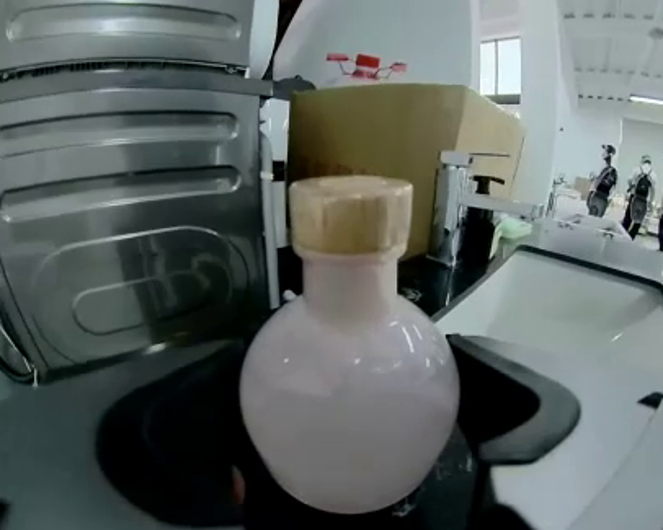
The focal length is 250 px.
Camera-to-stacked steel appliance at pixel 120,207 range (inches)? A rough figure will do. It's about 13in away.
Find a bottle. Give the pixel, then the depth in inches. 350,395, 3in
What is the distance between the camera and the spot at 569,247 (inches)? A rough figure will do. The camera is 17in from the spot at 569,247.
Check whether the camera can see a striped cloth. no
